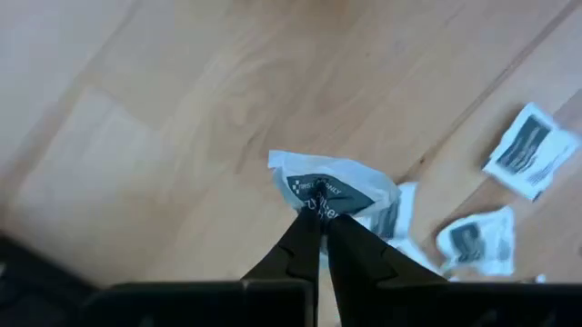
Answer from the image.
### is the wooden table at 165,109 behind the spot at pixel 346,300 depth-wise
Yes.

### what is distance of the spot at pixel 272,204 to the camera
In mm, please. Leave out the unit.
193

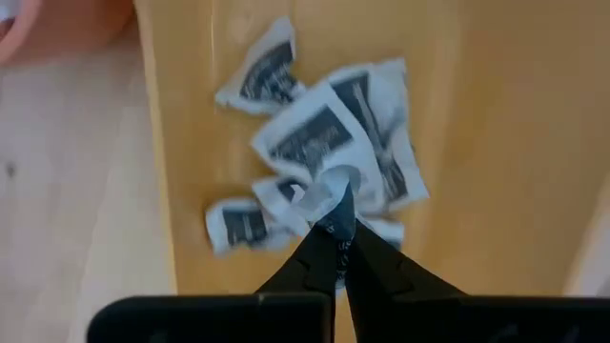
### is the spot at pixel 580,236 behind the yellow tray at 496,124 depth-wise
No.

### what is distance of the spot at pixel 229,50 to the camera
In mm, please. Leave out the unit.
129

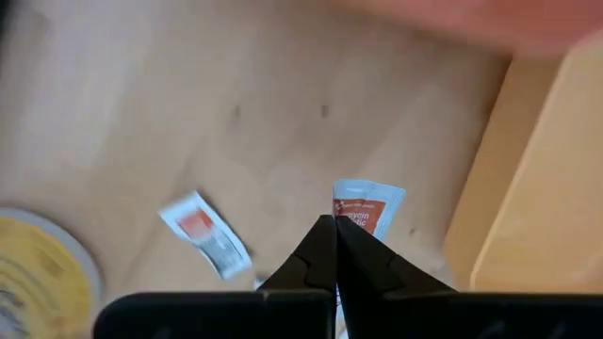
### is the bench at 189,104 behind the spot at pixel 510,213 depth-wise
No.

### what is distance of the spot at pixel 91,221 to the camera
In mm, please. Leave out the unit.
197

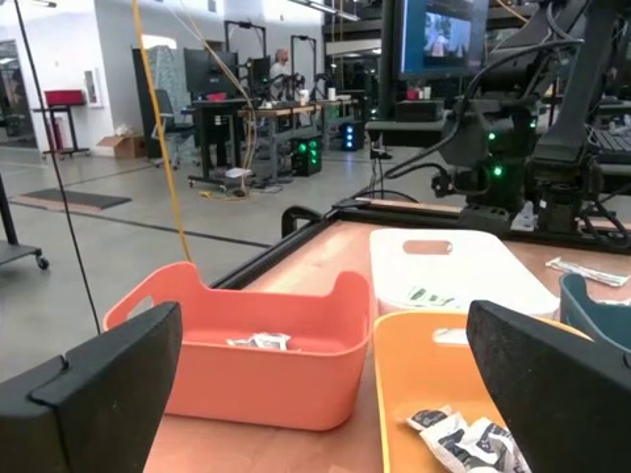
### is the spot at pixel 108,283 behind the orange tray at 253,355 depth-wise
Yes.

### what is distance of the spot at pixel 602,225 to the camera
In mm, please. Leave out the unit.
705

